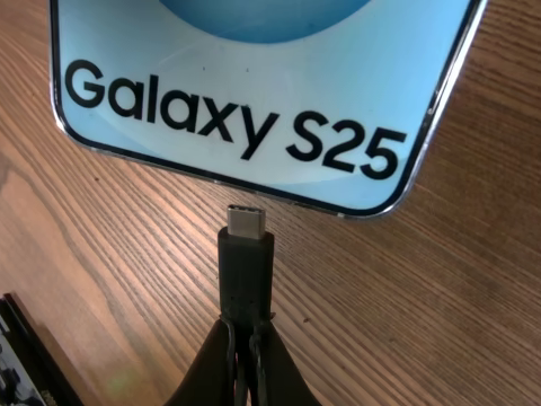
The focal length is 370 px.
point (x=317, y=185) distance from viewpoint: 2.6 inches.
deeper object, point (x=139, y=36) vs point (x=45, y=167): Point (x=45, y=167).
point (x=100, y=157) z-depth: 11.1 inches.
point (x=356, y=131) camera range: 2.4 inches.
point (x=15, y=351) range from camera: 12.3 inches.
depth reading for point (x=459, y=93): 6.5 inches.
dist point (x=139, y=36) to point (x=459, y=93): 5.8 inches.
